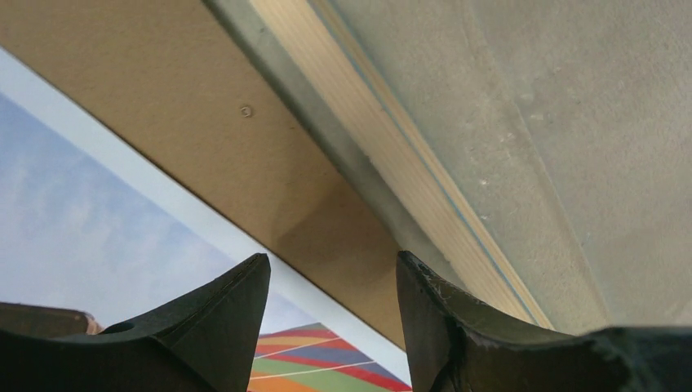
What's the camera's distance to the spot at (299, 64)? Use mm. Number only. 130
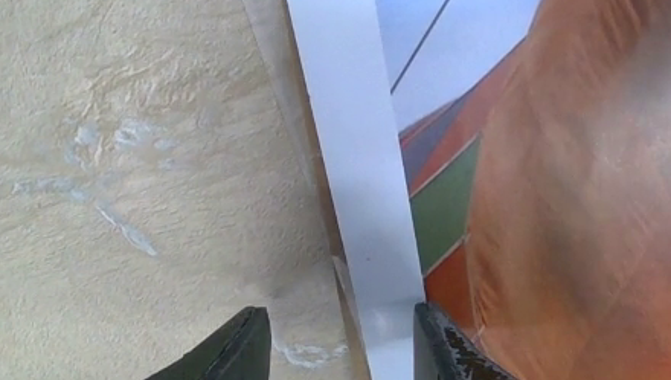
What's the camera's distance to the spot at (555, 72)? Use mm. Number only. 124
